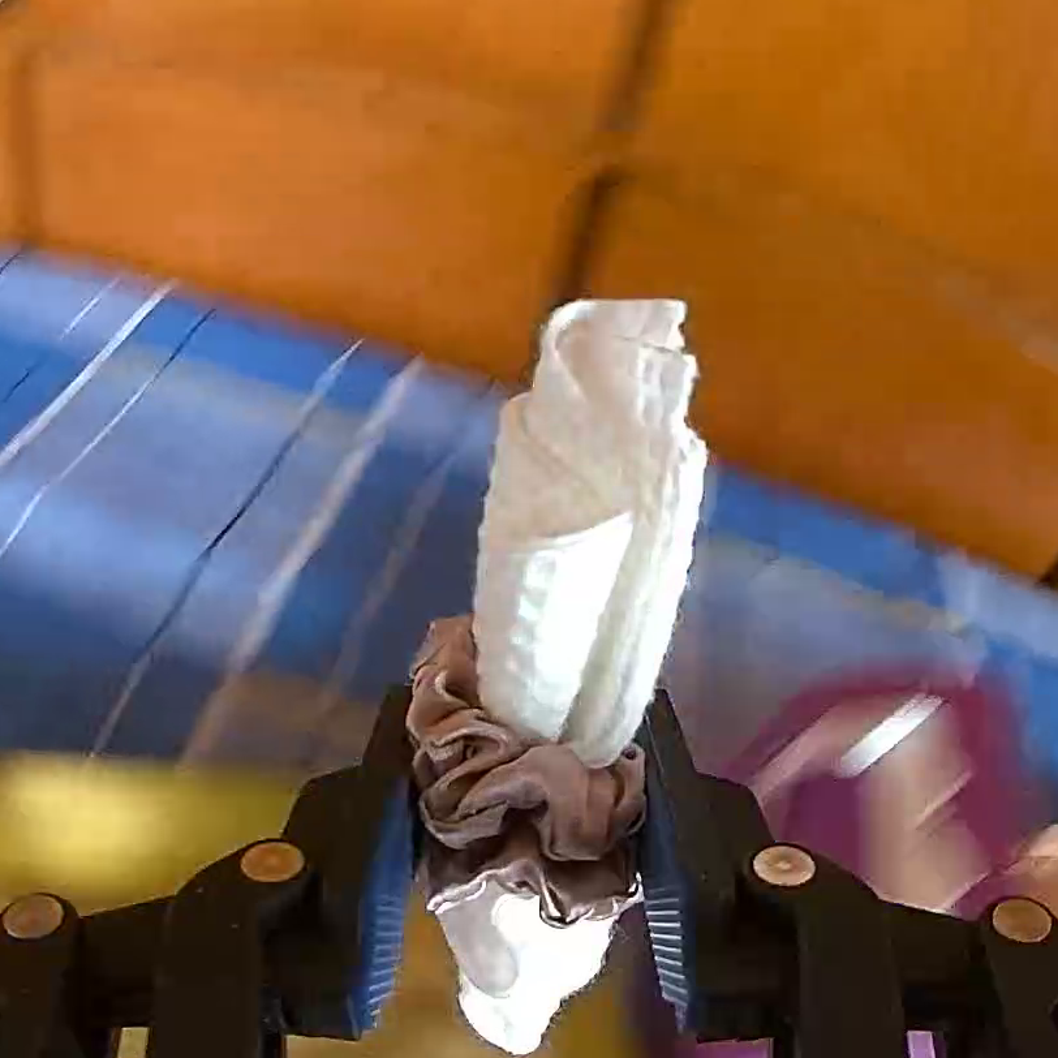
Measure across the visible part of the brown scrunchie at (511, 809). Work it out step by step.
Actual size ~ 2.9 cm
Edges: (413, 760), (643, 782)
Size in the image = sqrt((643 - 413)**2 + (782 - 760)**2) = 231 px
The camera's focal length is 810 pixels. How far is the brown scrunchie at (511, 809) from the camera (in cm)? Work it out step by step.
Distance = focal length * actual size / size in the image = 810 * 2.9 / 231 = 10.2 cm
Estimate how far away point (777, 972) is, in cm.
6.4
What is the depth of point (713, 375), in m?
0.445
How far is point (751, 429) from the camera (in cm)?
46.2
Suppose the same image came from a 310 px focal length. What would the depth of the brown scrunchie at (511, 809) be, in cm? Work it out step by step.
Distance = focal length * actual size / size in the image = 310 * 2.9 / 231 = 3.9 cm
